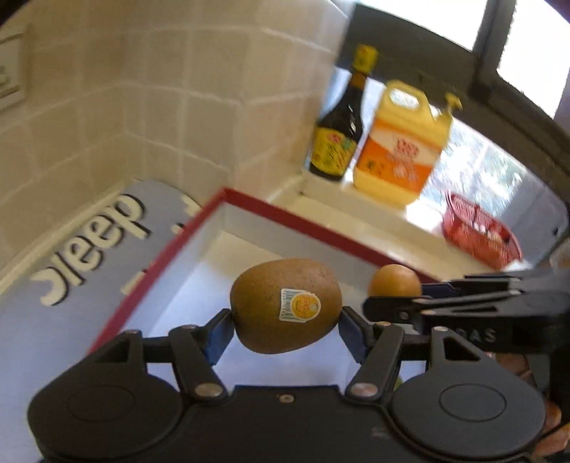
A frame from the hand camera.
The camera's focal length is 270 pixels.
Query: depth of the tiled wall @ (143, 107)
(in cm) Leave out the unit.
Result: 26.8
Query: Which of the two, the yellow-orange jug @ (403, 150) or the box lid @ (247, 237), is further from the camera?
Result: yellow-orange jug
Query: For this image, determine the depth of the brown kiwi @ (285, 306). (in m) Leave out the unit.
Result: 0.123
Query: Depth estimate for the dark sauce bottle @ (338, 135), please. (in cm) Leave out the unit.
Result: 44.0
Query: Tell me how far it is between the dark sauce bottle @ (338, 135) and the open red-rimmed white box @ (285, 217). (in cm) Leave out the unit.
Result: 25.6
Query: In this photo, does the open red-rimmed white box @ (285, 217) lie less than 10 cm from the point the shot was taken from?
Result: no
